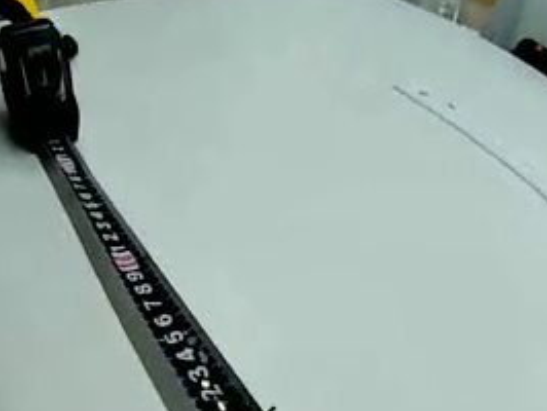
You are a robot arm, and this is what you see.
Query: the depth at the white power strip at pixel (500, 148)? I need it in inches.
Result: 16.3 in
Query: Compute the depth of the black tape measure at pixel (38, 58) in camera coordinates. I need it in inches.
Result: 9.6 in
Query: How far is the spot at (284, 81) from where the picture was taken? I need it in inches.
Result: 16.6 in
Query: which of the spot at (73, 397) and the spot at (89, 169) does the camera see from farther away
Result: the spot at (89, 169)
